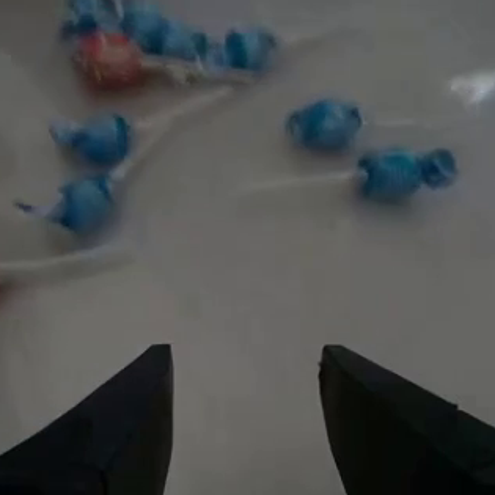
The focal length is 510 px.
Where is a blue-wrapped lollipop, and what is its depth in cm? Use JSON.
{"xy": [327, 123], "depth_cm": 21.9}
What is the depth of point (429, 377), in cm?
17.8
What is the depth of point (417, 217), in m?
0.211
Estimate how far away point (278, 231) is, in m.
0.211
